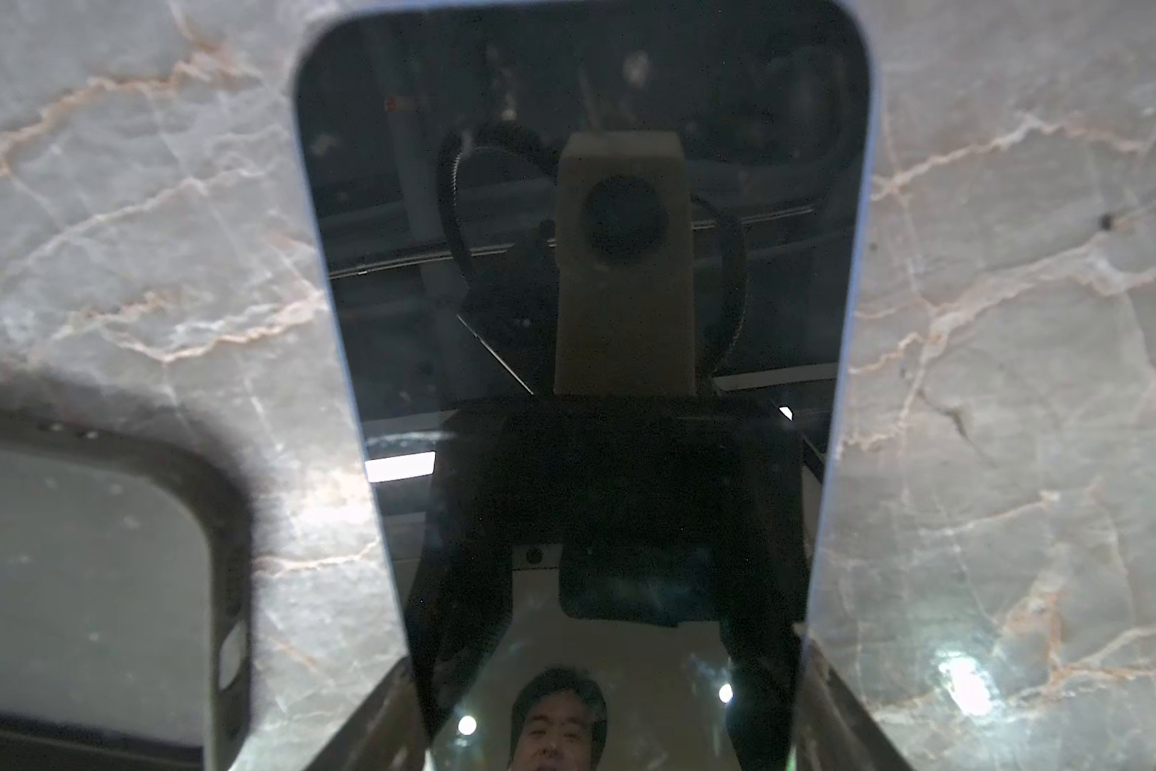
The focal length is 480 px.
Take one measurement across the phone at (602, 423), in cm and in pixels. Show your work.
Real span ≈ 7.7 cm
Edges: (360, 424), (832, 423)
Apparent span = √((832 − 360)² + (424 − 423)²) = 472 px
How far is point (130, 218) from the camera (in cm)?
6.8
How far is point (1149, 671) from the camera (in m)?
0.097
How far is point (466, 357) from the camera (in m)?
0.074
